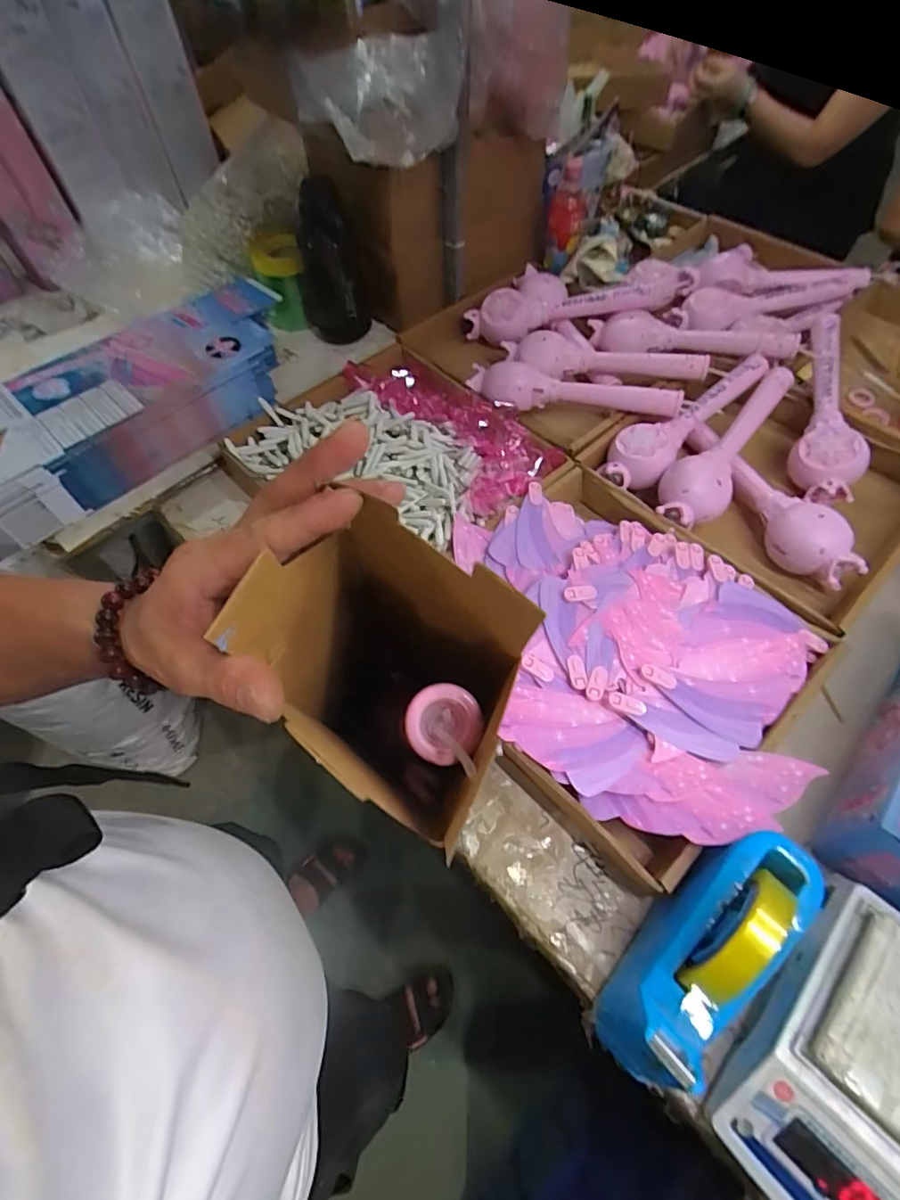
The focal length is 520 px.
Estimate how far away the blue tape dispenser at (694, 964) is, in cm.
40.3
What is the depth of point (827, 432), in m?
0.715
